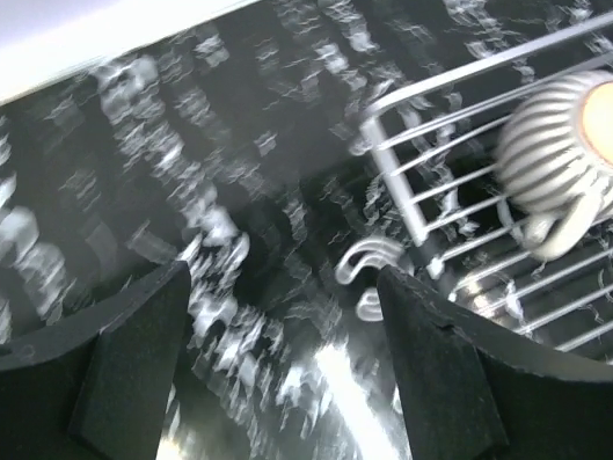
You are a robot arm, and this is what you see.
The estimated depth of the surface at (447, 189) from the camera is 395 mm.
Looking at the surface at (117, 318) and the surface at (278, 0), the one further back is the surface at (278, 0).
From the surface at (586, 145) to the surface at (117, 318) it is 289 mm.
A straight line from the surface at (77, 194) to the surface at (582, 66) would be 476 mm long.
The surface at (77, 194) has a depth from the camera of 362 mm.
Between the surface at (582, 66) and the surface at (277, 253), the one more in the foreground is the surface at (277, 253).
